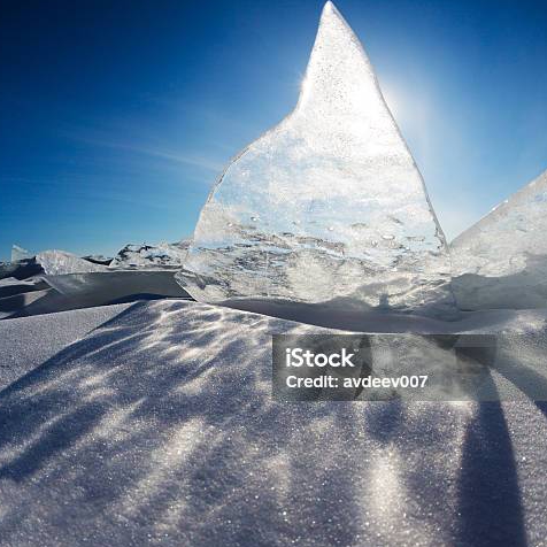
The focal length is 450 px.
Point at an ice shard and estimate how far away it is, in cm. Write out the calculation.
Pixel: (324, 202)
Endpoints: (297, 299), (359, 41)
Size in pixels = √((359 - 297)² + (299 - 41)²) = 265 px
Physical size ≈ 70.0 cm
Depth = focal length · physical size / size in pixels = 450 · 70.0 / 265 = 118.9 cm
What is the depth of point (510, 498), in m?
0.53
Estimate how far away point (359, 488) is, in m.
0.54
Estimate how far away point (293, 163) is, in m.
1.18
